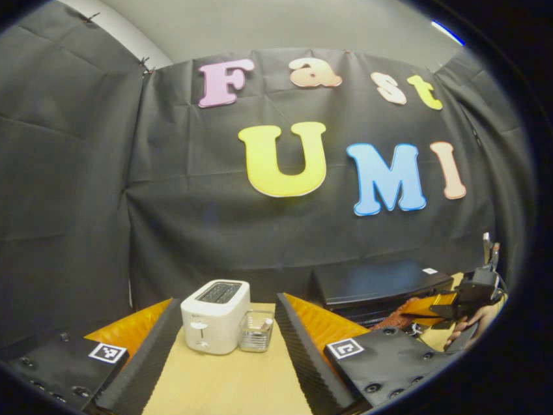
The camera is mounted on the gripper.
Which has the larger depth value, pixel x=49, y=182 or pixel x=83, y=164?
pixel x=83, y=164
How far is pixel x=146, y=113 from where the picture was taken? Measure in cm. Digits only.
79.8
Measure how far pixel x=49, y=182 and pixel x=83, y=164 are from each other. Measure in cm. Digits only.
17.0
